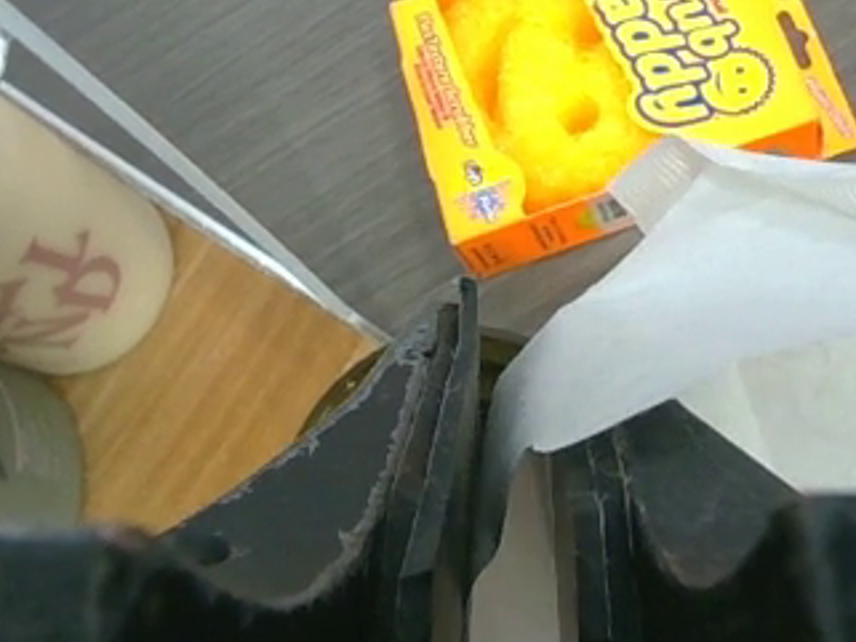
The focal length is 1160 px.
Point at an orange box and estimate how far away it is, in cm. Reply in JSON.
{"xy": [622, 38], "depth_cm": 41.3}
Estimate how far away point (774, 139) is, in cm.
39.2
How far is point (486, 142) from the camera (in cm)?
40.9
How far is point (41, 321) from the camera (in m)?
0.384
